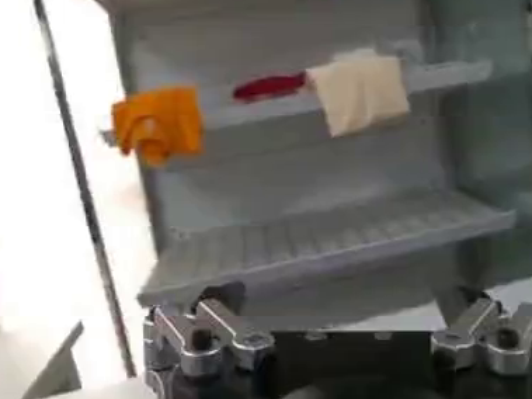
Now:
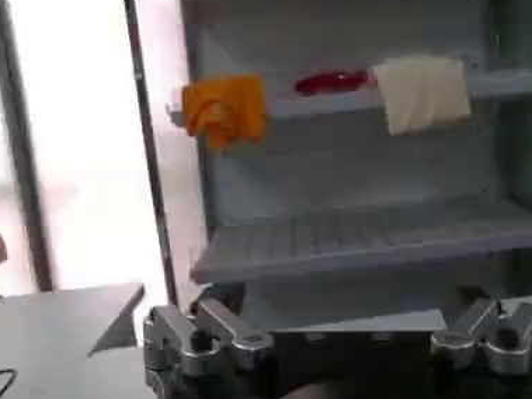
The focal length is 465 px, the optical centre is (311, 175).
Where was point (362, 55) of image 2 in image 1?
[300, 57]
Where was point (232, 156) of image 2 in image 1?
[176, 171]
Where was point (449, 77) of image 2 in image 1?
[385, 75]
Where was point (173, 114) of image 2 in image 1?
[105, 133]
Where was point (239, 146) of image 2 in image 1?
[182, 160]
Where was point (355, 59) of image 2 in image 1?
[293, 62]
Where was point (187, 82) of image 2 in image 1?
[121, 97]
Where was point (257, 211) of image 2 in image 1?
[207, 224]
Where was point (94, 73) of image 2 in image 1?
[21, 94]
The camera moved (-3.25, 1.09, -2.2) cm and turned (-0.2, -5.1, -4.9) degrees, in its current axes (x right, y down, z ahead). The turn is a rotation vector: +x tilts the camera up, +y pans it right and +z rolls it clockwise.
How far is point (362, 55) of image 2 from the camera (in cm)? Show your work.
Match in image 1: (300, 57)
Lens distortion: small
With the camera's turn undone = (300, 57) rotated by (0.2, 5.1, 4.9) degrees = (352, 56)
Disparity in x = 352 − 362 = -10 px
Pixels from centre = 352 − 311 = 41 px
Depth = (focal length × move right − pixels from centre × move ahead) / disparity = (465 × (-3.25) − 41 × (-2.2)) / (-10) = (-1511.25 − (-90.2)) / (-10) = -1421.05 / (-10) = 142.1 cm
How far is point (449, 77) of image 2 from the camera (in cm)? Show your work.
Match in image 1: (385, 75)
Lens distortion: small
With the camera's turn undone = (385, 75) rotated by (0.2, 5.1, 4.9) degrees = (437, 80)
Disparity in x = 437 − 449 = -12 px
Pixels from centre = 437 − 311 = 126 px
Depth = (focal length × move right − pixels from centre × move ahead) / disparity = (465 × (-3.25) − 126 × (-2.2)) / (-12) = (-1511.25 − (-277.2)) / (-12) = -1234.05 / (-12) = 102.8 cm
